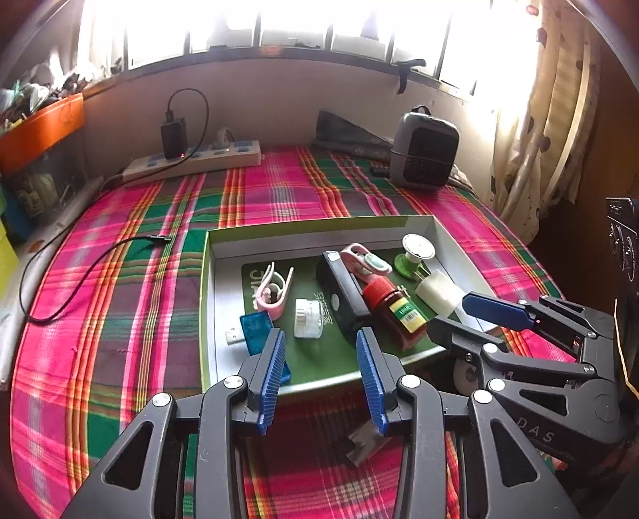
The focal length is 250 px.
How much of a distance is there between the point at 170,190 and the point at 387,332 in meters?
0.355

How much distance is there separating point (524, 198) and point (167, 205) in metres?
0.751

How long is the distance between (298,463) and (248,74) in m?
0.559

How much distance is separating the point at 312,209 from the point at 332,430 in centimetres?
24.5

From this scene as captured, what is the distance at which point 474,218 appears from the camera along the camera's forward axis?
0.363 m

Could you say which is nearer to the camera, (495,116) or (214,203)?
(214,203)

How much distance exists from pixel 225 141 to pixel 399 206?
0.322 m

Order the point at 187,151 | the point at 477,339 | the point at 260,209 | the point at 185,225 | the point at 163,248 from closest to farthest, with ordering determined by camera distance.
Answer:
1. the point at 477,339
2. the point at 163,248
3. the point at 185,225
4. the point at 260,209
5. the point at 187,151

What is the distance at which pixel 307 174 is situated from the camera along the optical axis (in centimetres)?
37.7

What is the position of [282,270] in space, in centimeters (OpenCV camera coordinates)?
(-3.3, -0.1, 22.2)

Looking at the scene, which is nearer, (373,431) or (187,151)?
(373,431)

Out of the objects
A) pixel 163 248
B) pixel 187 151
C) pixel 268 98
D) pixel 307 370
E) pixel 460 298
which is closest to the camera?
pixel 307 370

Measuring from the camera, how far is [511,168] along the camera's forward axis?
0.423 meters

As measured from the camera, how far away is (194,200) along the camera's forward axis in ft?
0.966

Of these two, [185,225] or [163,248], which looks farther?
[185,225]

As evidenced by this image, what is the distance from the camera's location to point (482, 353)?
3.89 inches

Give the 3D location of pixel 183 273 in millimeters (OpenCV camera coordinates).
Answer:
(-127, 2, 206)

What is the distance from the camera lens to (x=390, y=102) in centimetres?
44.0

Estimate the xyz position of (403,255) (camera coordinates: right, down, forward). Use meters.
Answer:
(0.088, -0.017, 0.245)

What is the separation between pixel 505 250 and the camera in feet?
1.019

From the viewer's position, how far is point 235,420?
65 mm

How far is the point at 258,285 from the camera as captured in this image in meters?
0.208

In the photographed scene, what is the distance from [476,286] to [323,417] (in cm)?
18.5
